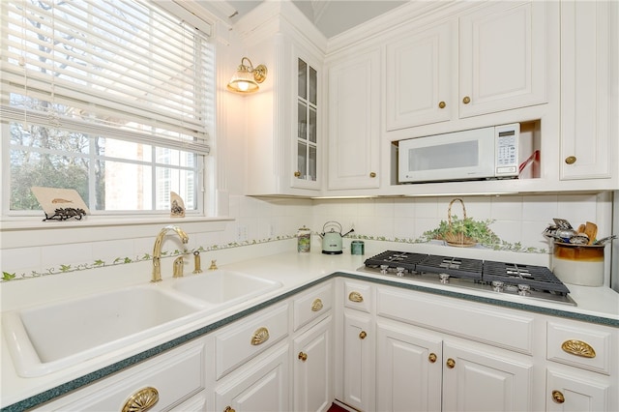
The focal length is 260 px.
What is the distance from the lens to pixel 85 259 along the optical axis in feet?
3.64

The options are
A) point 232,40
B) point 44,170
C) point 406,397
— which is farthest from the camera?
point 232,40

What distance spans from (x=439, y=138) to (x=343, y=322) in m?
1.21

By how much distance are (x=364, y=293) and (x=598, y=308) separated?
0.94m

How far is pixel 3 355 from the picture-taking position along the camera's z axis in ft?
2.17

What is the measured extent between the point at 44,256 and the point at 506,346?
191 centimetres

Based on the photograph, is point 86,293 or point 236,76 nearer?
point 86,293

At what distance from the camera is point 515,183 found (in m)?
1.33

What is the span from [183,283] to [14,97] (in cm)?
99

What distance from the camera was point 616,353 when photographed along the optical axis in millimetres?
960

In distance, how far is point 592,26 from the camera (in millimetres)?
1171

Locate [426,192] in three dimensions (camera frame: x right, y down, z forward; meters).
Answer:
(0.70, -0.08, 1.58)

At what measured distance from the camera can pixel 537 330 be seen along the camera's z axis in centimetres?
108

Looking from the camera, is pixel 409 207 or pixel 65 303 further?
pixel 409 207

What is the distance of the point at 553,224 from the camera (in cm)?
149

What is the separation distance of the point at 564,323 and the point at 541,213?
28.1 inches

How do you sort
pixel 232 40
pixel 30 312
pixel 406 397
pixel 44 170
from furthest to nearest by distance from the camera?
pixel 232 40
pixel 406 397
pixel 44 170
pixel 30 312

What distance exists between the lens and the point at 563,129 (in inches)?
48.4

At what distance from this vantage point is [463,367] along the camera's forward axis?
124 cm

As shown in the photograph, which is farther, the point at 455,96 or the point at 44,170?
the point at 455,96

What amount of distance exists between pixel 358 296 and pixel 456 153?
0.98 m

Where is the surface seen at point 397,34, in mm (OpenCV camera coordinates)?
(550, -1080, 1659)

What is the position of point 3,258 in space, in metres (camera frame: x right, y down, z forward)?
(-1.07, 0.18, 0.92)
